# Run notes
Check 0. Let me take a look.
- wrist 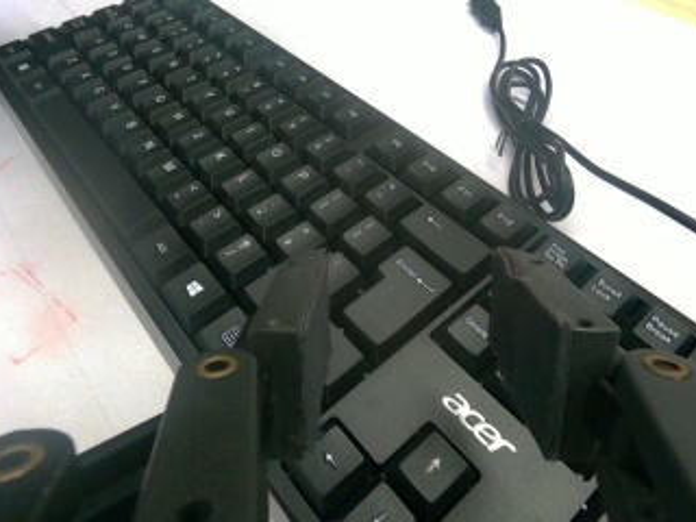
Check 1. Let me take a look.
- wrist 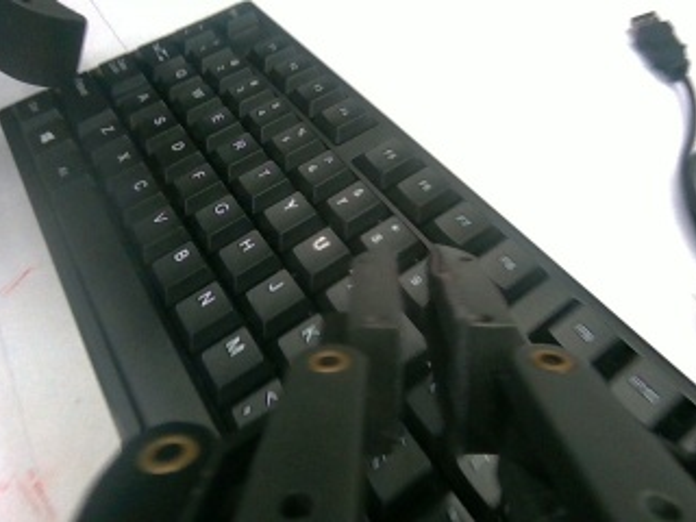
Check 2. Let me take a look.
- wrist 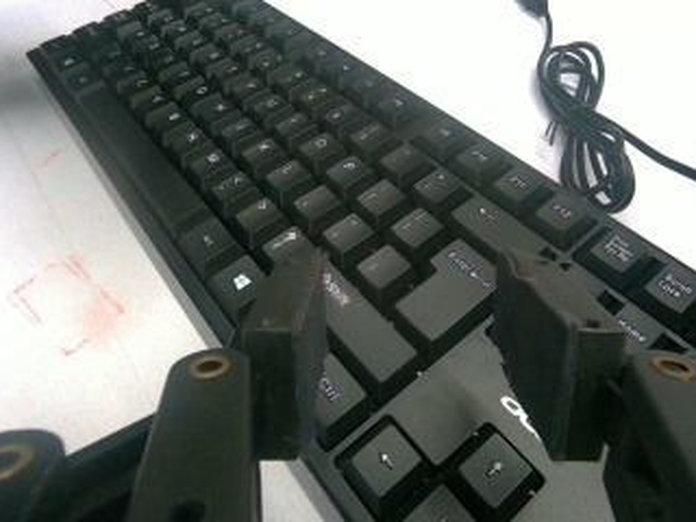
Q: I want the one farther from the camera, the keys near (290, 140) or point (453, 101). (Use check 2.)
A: point (453, 101)
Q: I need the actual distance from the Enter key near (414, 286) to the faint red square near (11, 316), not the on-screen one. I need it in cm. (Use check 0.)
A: 14.8
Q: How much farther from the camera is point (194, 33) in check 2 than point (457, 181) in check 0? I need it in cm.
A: 7.7
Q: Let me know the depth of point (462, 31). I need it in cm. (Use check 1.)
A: 23.8
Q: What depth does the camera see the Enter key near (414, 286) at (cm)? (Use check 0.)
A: 15.3
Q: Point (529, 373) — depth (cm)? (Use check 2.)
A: 8.4
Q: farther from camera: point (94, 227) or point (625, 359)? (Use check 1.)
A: point (94, 227)
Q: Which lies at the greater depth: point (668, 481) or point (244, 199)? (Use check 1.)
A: point (244, 199)
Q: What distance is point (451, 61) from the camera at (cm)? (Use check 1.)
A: 22.5
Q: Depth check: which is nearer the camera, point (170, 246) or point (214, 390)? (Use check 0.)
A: point (214, 390)
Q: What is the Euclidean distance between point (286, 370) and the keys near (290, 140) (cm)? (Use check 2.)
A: 13.9
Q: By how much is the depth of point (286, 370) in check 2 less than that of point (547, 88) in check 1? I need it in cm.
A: 13.7
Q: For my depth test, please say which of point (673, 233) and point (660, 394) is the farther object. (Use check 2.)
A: point (673, 233)
